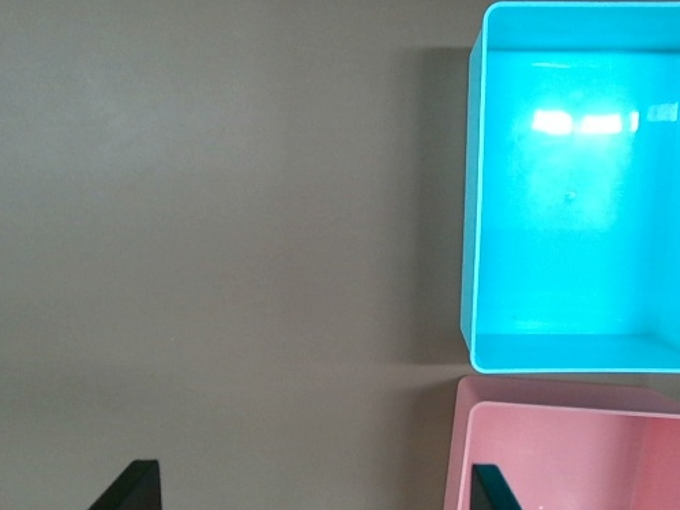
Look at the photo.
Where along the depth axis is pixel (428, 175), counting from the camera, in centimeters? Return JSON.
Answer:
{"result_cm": 52.4}
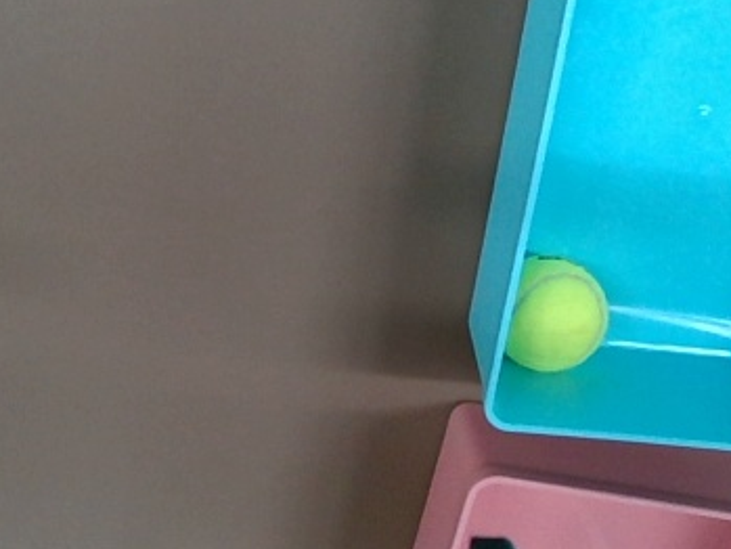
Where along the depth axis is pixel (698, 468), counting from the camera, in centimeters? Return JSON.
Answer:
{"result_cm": 48.8}
